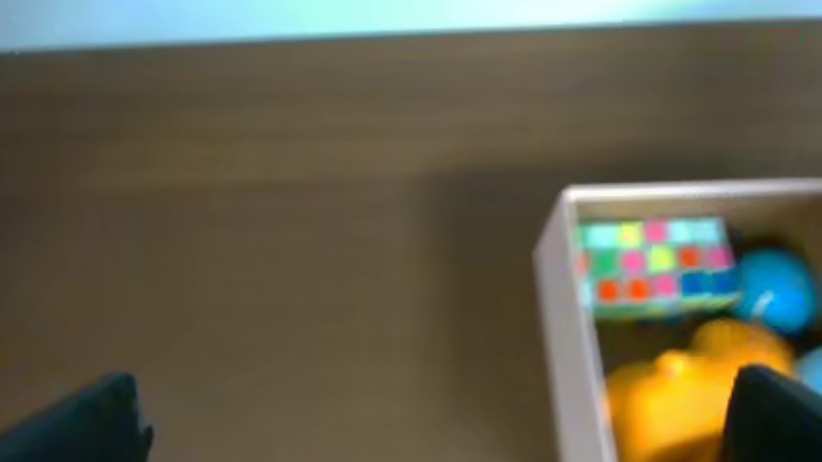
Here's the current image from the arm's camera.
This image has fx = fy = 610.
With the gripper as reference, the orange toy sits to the right.
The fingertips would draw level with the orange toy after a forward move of 20cm.
